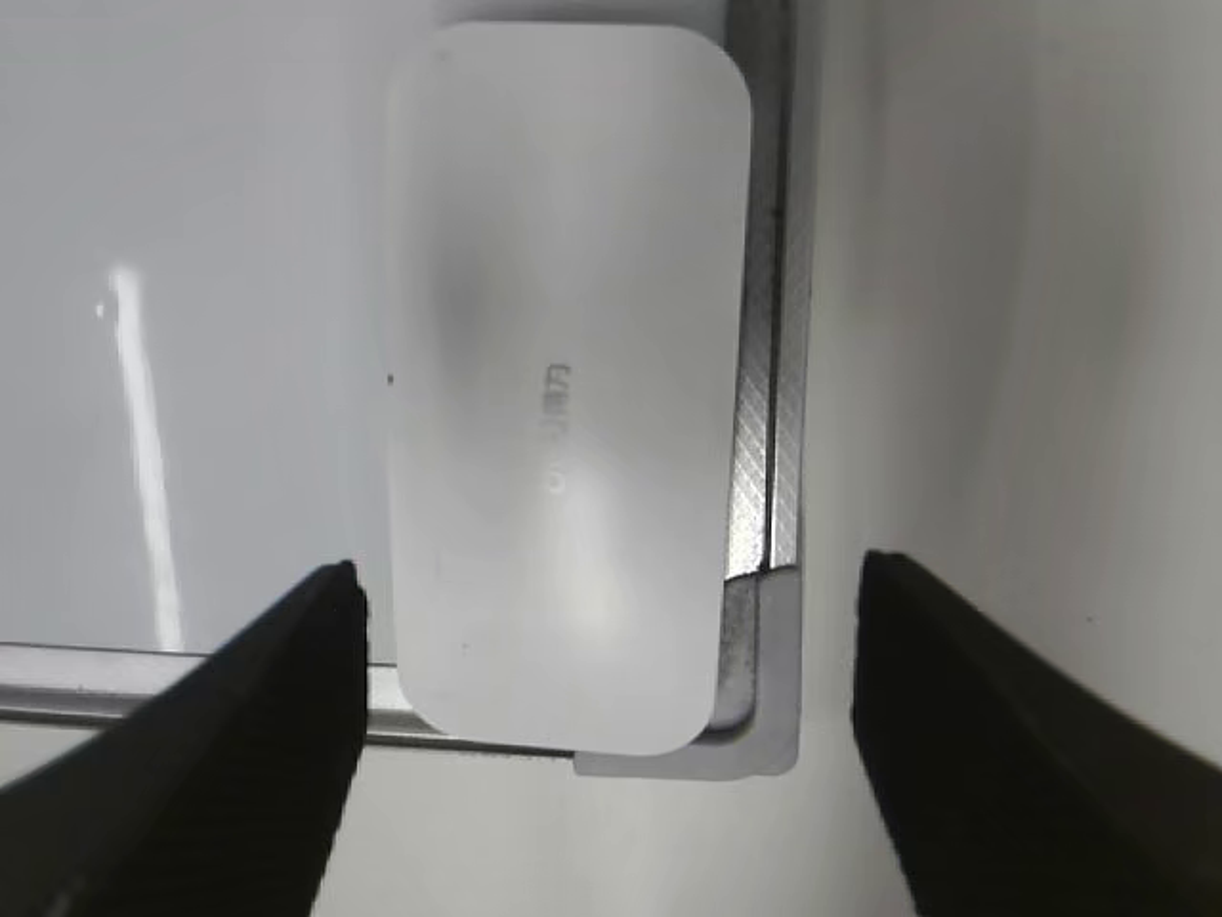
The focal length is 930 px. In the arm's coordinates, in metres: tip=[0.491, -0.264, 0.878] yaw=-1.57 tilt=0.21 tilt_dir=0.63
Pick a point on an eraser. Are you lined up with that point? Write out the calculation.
Eraser: at (564, 373)
Where the gripper would land: (635, 495)
Offset right in the picture: about -0.013 m
Offset up in the picture: about 0.022 m
Picture right, in the arm's axes = (cos(yaw), sin(yaw)) = (cos(-1.57), sin(-1.57)) = (0.001, -1.000)
Picture up, in the arm's axes = (-sin(yaw), cos(yaw)) = (1.000, 0.001)
Move = offset right * picture right + offset up * picture up = -0.013 * (0.001, -1.000) + 0.022 * (1.000, 0.001) = (0.022, 0.013) m
Goal = tip + move = (0.491, -0.264) + (0.022, 0.013) = (0.513, -0.251) m
Distance to move = sqrt(0.022^2 + 0.013^2) = 0.026 m
Lined up (within 0.02 m)? 0.026 >= 0.02, so no
